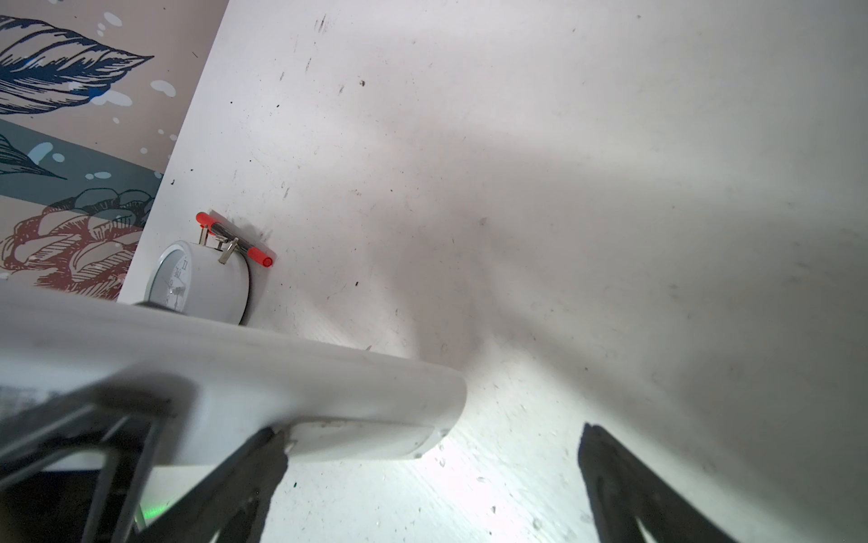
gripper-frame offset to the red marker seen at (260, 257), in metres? 0.146 to the left, then 0.024 down, then 0.177 forward
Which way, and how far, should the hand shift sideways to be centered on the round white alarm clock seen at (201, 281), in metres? 0.180 to the left
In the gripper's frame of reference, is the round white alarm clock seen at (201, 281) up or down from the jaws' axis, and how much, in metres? 0.031 down
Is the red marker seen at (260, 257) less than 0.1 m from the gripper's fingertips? No
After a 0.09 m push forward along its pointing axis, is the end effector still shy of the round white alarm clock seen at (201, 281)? Yes
